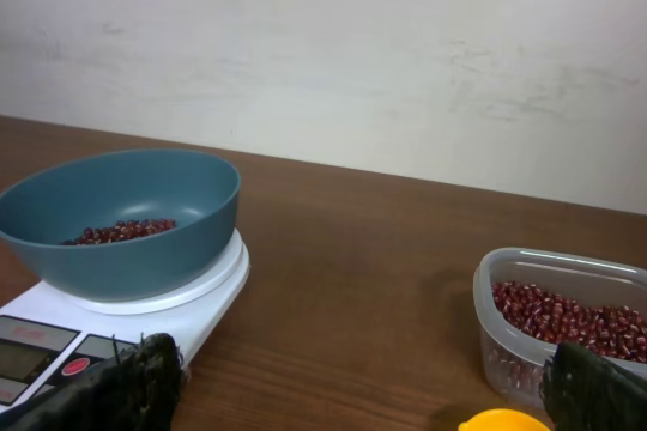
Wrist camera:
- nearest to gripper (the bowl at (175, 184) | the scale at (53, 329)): the scale
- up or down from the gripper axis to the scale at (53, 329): down
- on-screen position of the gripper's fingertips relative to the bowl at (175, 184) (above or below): below
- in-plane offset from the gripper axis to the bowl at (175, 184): 19.5 cm left, 6.3 cm down
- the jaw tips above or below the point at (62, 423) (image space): above
